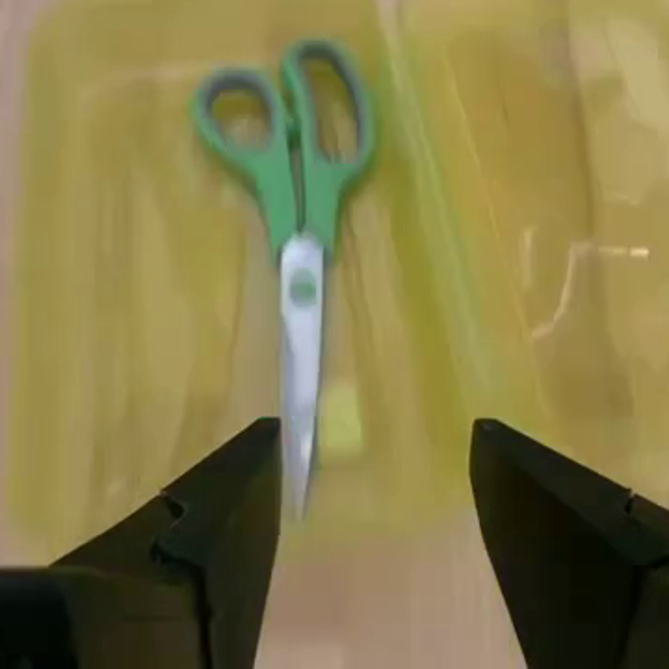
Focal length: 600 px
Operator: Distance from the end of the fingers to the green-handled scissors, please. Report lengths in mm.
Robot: 142 mm.
